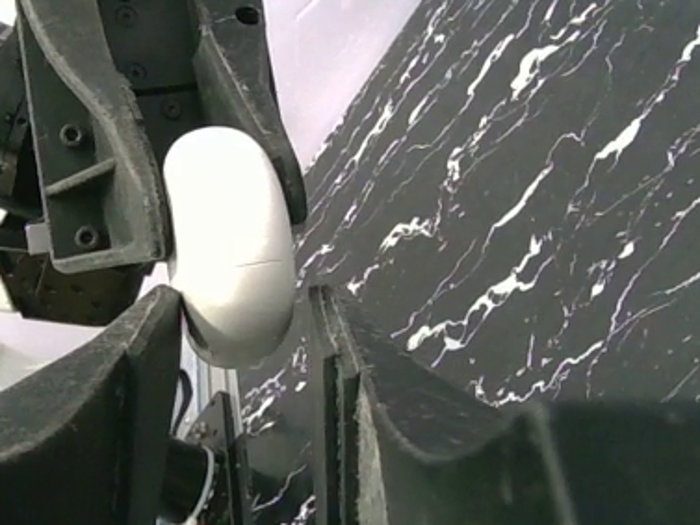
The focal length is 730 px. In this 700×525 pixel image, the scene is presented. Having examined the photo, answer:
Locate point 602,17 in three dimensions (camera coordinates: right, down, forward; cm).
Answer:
(15.2, -14.8, 44.6)

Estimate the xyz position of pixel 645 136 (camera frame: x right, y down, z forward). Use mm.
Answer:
(145, -63, 371)

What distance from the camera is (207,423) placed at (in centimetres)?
65.3

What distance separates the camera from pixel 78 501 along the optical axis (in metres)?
0.061

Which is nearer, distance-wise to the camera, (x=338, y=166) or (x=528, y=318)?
(x=528, y=318)

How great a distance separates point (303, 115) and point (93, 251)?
1.919 ft

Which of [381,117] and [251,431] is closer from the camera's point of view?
[251,431]

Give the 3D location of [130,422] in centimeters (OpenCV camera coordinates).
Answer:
(-2.6, 1.9, 8.6)

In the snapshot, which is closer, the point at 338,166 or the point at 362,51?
the point at 338,166

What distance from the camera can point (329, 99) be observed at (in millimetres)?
763

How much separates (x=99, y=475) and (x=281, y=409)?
0.506 metres

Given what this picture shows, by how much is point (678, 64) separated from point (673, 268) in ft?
0.385

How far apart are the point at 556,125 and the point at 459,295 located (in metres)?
0.115

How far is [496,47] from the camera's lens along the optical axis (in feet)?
1.773

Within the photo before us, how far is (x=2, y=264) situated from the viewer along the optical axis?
0.331 meters

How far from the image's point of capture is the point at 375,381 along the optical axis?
93 millimetres

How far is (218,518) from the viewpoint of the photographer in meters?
0.551

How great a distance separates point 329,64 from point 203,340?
64.9 cm

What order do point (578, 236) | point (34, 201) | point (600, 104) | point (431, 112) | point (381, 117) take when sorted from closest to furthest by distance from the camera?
point (34, 201) → point (578, 236) → point (600, 104) → point (431, 112) → point (381, 117)

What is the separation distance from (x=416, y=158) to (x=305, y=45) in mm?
241

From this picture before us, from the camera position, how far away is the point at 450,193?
1.643ft

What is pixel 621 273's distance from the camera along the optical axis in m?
0.345

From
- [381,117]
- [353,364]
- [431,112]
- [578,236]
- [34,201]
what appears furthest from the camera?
[381,117]
